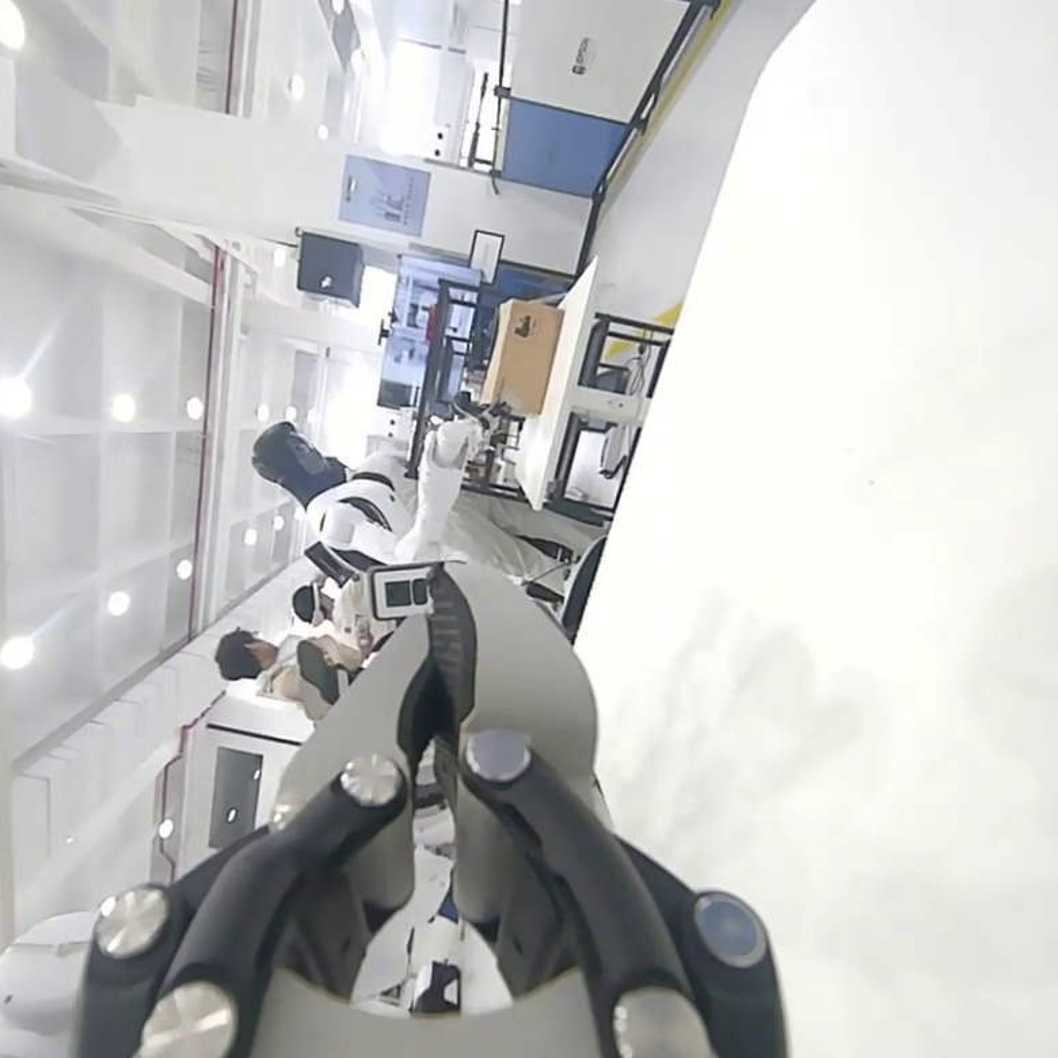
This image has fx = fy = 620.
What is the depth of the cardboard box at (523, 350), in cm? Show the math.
Real span ≈ 26.7 cm
Opposite edges: (511, 406), (534, 302)
Apparent span = √((534 - 511)² + (406 - 302)²) = 107 px
Depth = focal length · real span / apparent span = 620 · 26.7 / 107 = 154.7 cm
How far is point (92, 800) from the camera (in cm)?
426.8
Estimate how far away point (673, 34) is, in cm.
296.7
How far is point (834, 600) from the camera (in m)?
0.27
